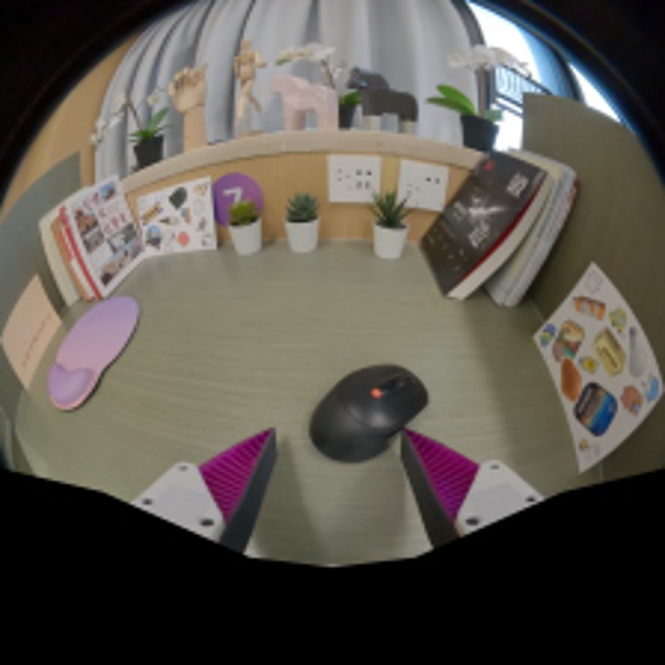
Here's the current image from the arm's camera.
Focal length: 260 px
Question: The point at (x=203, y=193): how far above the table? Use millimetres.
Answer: 117 millimetres

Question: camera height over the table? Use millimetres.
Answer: 207 millimetres

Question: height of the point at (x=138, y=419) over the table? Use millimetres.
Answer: 0 millimetres

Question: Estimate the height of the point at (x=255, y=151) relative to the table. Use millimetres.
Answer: 181 millimetres

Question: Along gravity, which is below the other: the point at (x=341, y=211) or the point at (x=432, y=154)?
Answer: The point at (x=341, y=211)

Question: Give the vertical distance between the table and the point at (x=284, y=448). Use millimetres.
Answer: 0 millimetres

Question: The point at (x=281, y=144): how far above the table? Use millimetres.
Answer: 189 millimetres

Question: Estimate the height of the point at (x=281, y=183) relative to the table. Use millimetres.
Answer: 115 millimetres

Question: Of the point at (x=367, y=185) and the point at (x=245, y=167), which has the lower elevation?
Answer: The point at (x=367, y=185)

